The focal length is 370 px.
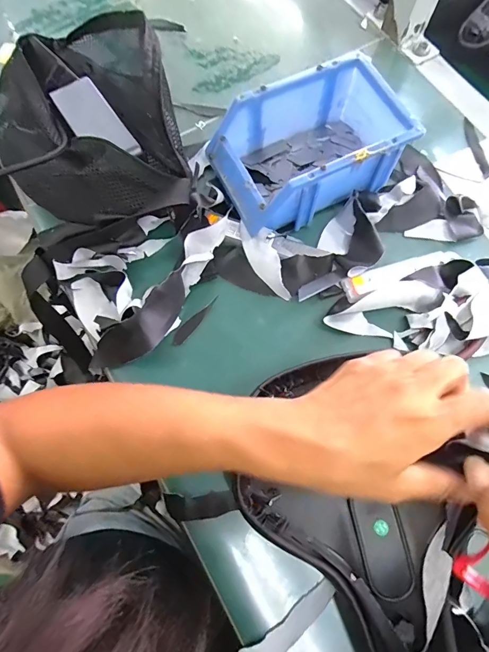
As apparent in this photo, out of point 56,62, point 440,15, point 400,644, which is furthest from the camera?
point 440,15

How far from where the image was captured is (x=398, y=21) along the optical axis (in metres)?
0.463

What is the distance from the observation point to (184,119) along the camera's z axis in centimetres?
45.1

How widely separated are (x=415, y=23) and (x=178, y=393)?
1.779 ft

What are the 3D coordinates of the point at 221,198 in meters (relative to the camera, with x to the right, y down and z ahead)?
(-0.023, -0.133, 0.385)

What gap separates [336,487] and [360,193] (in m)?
0.296

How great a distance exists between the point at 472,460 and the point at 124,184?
36.7 cm

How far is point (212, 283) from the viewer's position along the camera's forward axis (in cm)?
37.9

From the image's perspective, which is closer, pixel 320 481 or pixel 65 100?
pixel 320 481

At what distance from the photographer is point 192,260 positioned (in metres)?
0.374

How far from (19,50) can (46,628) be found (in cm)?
53.3

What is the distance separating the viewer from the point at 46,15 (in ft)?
1.725

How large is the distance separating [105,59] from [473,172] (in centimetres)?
47.5

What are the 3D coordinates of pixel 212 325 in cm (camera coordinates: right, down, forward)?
(-3.2, -0.1, 36.4)

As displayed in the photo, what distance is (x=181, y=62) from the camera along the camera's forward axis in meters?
0.491

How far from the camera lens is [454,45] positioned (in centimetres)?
48.9

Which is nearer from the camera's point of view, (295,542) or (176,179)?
(295,542)

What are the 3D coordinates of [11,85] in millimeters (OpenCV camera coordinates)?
(-257, -266, 410)

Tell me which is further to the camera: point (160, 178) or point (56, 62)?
point (56, 62)

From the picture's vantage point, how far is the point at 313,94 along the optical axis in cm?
39.2

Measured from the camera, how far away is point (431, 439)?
0.658 ft

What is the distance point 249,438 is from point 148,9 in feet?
2.081

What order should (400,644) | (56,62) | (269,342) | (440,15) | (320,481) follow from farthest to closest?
(440,15) → (56,62) → (269,342) → (400,644) → (320,481)
